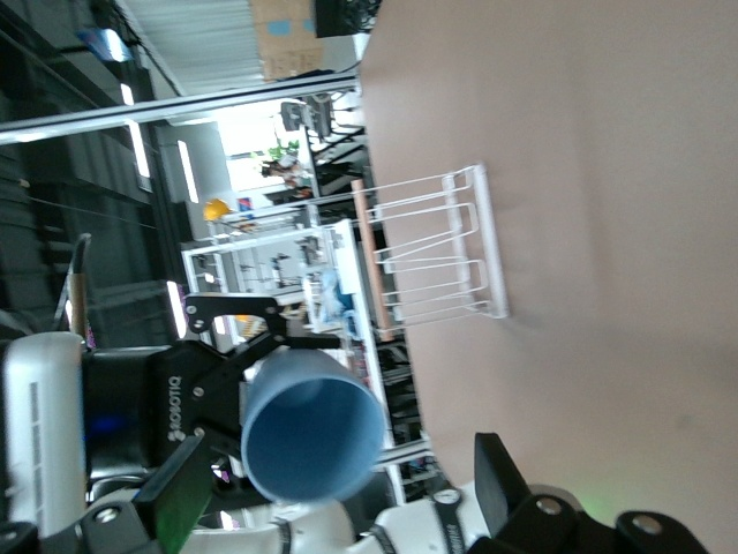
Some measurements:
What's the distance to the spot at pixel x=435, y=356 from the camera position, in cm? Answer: 111.2 cm.
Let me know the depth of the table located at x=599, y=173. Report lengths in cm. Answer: 40.7 cm.
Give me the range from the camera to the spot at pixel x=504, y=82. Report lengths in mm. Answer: 531 mm.
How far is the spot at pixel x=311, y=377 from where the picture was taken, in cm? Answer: 23.6 cm.
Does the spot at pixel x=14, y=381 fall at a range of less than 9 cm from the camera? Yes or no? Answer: No.
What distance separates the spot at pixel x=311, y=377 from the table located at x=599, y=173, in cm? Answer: 33.0 cm.
